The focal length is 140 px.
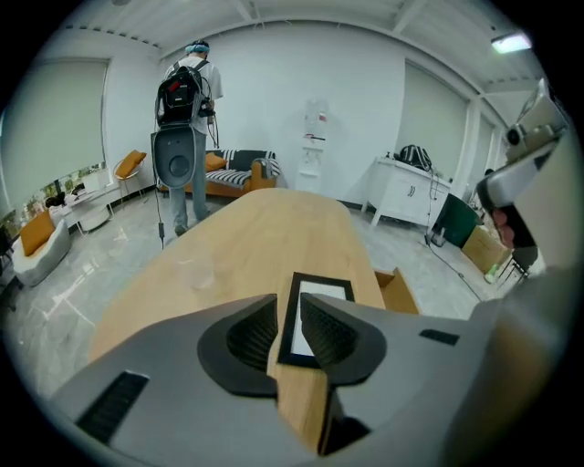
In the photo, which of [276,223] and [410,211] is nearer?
[276,223]

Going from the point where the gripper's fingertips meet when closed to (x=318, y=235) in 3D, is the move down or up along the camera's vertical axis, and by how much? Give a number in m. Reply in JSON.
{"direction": "up", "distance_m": 0.038}

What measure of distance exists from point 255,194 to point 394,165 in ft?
4.626

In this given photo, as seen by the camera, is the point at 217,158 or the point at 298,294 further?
the point at 217,158

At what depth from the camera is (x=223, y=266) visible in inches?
9.75

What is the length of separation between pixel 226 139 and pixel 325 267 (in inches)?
84.04

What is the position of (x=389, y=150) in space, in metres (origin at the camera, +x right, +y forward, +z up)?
(1.275, 1.392, 1.020)

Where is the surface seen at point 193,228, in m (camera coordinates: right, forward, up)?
(-0.269, 0.339, 0.005)

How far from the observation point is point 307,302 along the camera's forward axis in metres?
0.099

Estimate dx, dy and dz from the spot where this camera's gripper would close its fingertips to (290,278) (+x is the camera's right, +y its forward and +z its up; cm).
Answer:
(-0.7, 13.5, -3.6)

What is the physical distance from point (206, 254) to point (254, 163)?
115.0cm

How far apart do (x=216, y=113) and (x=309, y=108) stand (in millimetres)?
1309

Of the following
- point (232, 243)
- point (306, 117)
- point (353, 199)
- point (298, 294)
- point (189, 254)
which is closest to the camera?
point (298, 294)

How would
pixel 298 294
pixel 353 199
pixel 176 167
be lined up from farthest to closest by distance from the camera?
pixel 353 199, pixel 176 167, pixel 298 294

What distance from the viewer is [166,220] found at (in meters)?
1.121

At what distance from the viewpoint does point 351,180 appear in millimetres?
1671

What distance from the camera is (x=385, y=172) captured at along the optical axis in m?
1.285

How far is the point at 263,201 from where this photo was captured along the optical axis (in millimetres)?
564

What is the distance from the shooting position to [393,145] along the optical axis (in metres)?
1.344

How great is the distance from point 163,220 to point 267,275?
1.536 m

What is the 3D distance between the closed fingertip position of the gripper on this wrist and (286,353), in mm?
106

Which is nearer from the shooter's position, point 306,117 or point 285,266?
point 285,266

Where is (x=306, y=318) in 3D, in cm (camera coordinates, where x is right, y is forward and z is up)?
(1.3, 10.0, -7.3)

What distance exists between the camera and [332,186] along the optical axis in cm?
175.9

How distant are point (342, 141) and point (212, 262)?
6.074 ft

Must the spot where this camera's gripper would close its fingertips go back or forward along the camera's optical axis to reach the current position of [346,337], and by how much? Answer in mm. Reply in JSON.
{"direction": "back", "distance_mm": 49}

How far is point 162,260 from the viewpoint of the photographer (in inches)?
8.94
